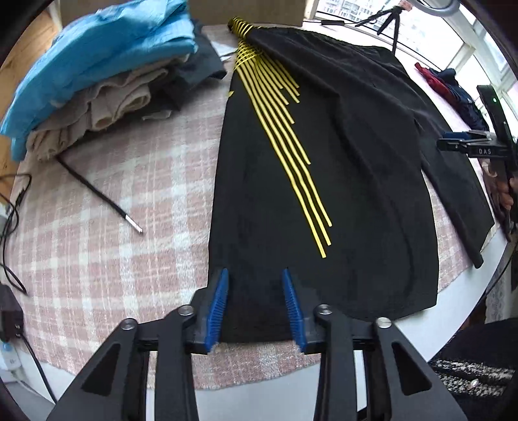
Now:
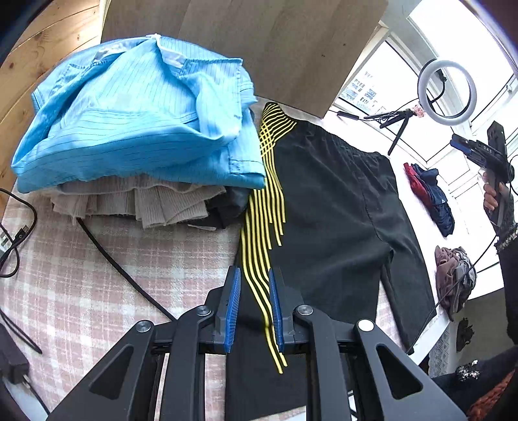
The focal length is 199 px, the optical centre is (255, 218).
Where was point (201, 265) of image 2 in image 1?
[154, 149]
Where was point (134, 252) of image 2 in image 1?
[95, 160]
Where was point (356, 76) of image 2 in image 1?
out of view
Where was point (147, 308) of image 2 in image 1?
[99, 206]
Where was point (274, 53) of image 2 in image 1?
out of view
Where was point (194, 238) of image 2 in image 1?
[149, 128]
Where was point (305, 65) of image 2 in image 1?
out of view
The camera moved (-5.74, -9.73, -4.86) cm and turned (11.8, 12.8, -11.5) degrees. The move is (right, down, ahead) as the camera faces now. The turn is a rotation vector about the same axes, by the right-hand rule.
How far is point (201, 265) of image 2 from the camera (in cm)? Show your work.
Match in image 1: (154, 149)
Lens distortion: too large to triangulate
Depth: about 18.9 cm
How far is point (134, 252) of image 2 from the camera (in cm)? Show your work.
Match in image 1: (95, 160)
Lens distortion: too large to triangulate
Depth: about 16.7 cm
